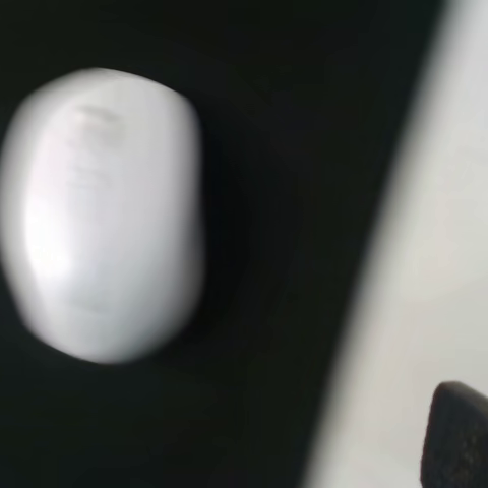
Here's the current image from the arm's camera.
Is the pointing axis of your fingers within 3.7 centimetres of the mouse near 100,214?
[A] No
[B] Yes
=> [B]
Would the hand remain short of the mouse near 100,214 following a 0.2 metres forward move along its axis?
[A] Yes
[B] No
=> [B]
